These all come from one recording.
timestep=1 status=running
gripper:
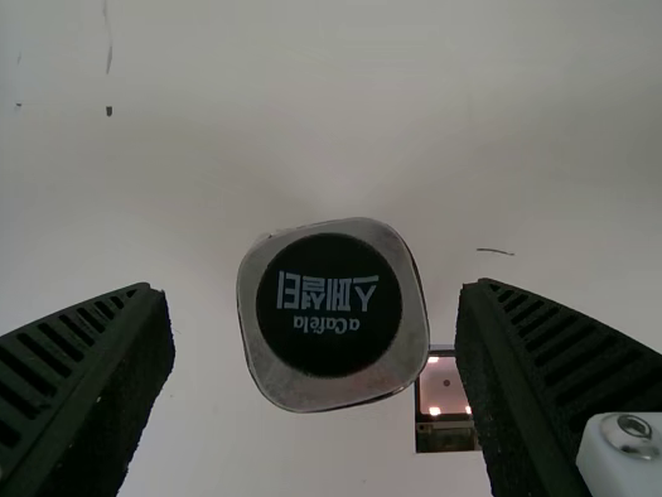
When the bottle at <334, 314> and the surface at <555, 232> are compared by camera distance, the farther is the surface at <555, 232>.
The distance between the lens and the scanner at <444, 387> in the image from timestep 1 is 28.1 centimetres.
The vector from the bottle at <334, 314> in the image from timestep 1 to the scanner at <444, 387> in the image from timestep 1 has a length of 17.8 centimetres.
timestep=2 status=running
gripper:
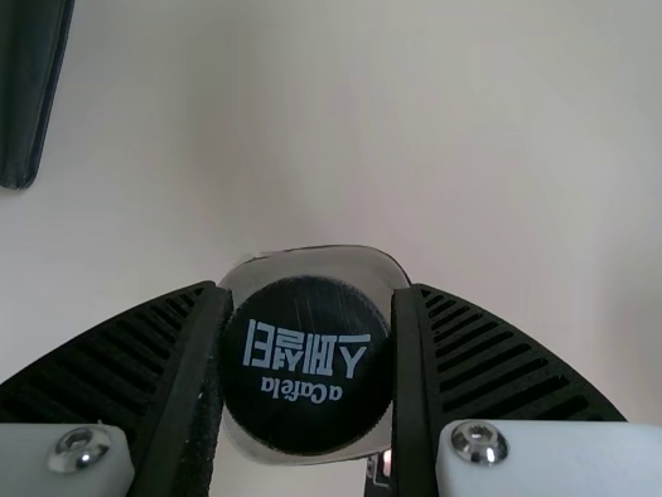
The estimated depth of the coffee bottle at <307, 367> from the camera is 10.6 centimetres.
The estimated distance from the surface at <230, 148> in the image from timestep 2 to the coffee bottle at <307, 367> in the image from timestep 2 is 22.8 centimetres.
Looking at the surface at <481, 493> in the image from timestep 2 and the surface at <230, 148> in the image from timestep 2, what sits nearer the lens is the surface at <481, 493> in the image from timestep 2.
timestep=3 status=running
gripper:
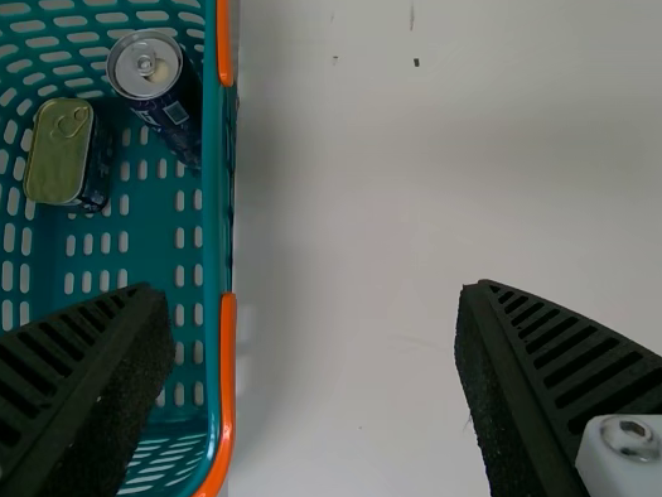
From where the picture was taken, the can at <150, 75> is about 34.6 centimetres away.
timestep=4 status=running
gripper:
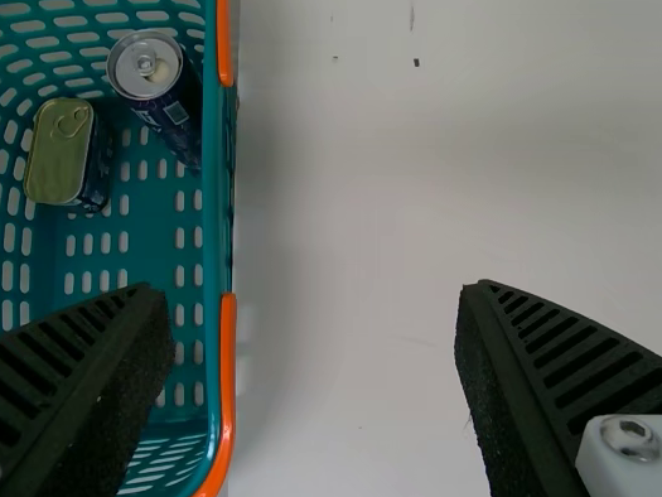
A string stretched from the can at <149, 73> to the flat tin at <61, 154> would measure 16.2 centimetres.
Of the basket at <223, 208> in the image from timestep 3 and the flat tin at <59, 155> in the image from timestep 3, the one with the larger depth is the flat tin.
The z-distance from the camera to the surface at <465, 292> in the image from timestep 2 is 27.7 centimetres.
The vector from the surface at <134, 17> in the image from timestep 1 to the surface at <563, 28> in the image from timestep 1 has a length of 28.2 centimetres.
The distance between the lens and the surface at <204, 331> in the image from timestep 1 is 29.1 centimetres.
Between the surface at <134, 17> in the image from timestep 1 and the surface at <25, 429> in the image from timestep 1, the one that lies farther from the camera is the surface at <134, 17> in the image from timestep 1.
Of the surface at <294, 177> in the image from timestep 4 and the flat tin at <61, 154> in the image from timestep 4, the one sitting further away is the flat tin at <61, 154> in the image from timestep 4.
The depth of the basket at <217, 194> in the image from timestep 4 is 27.3 centimetres.
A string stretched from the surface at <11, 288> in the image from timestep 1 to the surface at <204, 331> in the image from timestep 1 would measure 12.1 centimetres.
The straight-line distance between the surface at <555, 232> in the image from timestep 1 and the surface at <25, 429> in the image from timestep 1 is 28.7 centimetres.
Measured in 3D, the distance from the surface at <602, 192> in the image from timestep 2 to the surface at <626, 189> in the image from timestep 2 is 1.4 centimetres.
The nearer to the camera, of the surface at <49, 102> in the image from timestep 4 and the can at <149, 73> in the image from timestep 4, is the can at <149, 73> in the image from timestep 4.
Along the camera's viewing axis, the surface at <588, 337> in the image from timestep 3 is 9.1 centimetres out.
